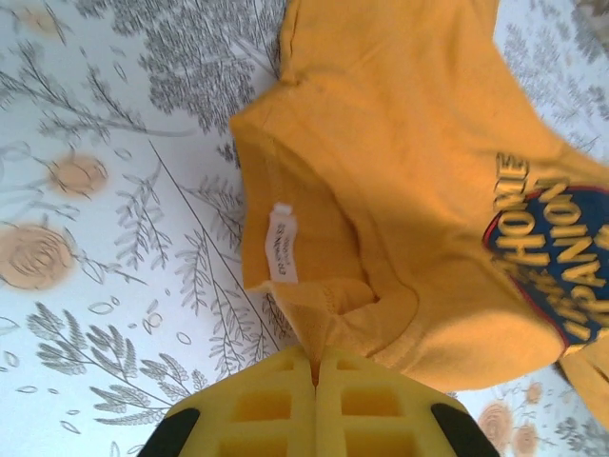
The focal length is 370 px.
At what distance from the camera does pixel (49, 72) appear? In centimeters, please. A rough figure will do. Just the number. 16
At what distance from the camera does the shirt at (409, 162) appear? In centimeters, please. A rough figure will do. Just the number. 24
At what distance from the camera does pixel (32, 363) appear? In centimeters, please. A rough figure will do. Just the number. 15
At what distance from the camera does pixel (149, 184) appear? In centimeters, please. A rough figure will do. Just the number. 18
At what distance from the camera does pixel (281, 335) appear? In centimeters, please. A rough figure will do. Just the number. 20
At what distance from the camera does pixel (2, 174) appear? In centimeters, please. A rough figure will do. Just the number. 15
